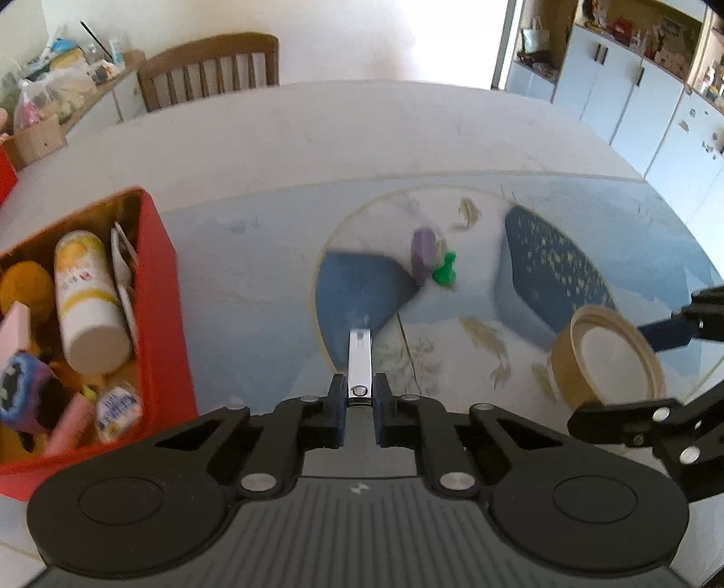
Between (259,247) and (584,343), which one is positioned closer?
(584,343)

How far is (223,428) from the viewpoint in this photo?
0.267ft

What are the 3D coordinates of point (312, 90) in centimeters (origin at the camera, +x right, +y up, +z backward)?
(-6.9, 31.7, -43.8)

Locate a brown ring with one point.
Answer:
[607, 357]

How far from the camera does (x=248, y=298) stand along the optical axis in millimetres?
218

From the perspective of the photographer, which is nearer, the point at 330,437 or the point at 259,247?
the point at 330,437

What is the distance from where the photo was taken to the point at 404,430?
9.4 cm

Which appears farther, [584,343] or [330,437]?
[584,343]

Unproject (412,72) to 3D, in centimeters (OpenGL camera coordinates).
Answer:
(19.9, 84.5, -103.3)

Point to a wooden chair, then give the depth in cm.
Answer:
(210, 50), 74.7 cm

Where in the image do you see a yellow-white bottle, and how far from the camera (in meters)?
(88,298), 0.153 meters

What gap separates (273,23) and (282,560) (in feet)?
3.971

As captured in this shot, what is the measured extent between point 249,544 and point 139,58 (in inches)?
48.10

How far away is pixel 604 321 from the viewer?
0.153 meters

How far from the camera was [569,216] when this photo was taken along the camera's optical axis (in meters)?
0.292

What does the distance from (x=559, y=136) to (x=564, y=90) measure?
7.412 ft

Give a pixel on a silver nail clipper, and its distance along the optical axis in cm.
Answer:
(359, 357), 17.3 cm

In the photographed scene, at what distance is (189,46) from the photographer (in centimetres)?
71.2

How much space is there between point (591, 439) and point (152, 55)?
1.305m

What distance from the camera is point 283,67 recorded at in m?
0.923

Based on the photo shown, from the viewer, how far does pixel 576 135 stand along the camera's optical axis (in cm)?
43.1
